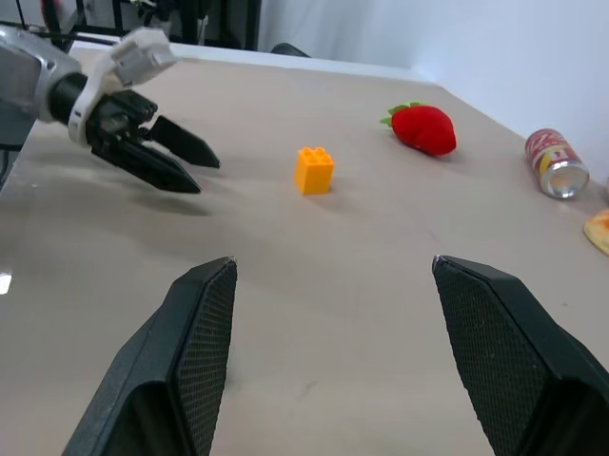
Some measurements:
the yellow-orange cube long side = 0.051 meters
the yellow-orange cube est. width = 0.036 meters
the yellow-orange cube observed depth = 0.372 meters
